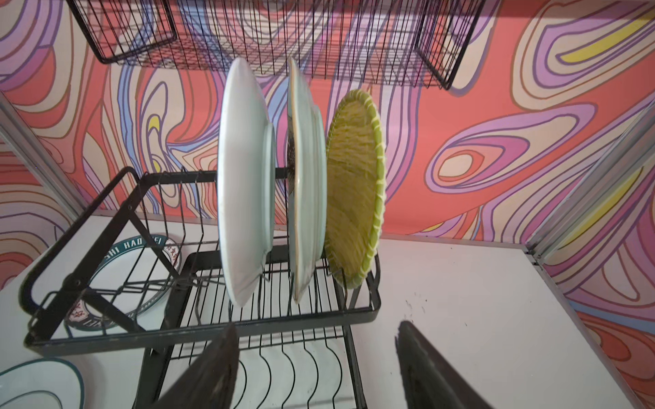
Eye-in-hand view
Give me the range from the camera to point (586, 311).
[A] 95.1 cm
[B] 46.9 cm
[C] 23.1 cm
[B] 46.9 cm
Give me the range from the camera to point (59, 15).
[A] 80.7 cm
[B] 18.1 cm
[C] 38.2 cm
[C] 38.2 cm
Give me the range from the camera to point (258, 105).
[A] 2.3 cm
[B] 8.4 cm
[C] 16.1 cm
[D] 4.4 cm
[C] 16.1 cm
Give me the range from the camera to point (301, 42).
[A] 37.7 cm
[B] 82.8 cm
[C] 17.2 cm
[A] 37.7 cm
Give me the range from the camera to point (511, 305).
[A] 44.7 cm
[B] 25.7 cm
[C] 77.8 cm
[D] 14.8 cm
[A] 44.7 cm
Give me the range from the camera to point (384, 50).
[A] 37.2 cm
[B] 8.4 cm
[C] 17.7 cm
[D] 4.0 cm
[A] 37.2 cm
